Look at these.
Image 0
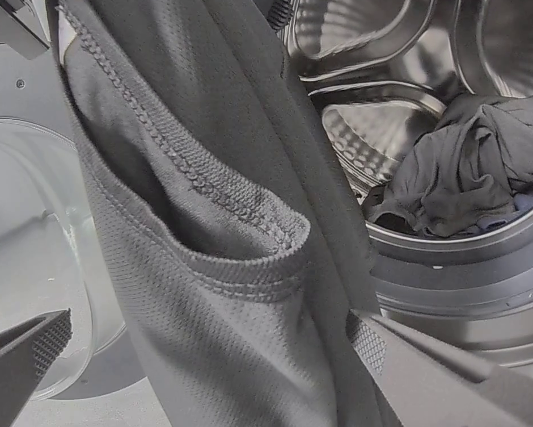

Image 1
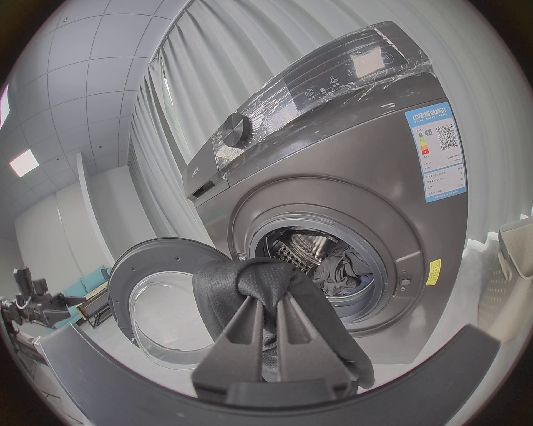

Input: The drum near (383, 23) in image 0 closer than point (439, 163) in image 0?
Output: Nope
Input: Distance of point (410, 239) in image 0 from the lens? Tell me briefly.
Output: 31.1cm, roughly.
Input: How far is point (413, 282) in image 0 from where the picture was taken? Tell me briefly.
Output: That's 26.3cm.
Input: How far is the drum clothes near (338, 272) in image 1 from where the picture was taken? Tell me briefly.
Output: The drum clothes near (338, 272) in image 1 sits about 37.7cm away.
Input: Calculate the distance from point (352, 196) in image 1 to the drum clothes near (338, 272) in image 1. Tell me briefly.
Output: Just about 29.5cm.
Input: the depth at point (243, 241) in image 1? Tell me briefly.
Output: 37.0cm.
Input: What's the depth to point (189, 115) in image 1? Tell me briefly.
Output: It's about 101.9cm away.
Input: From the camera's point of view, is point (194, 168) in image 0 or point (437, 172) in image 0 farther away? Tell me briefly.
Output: That would be point (437, 172) in image 0.
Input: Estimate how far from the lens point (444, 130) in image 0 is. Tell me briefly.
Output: The camera is 31.1cm from point (444, 130) in image 0.
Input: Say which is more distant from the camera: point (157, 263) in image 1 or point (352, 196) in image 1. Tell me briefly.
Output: Point (157, 263) in image 1 is further.
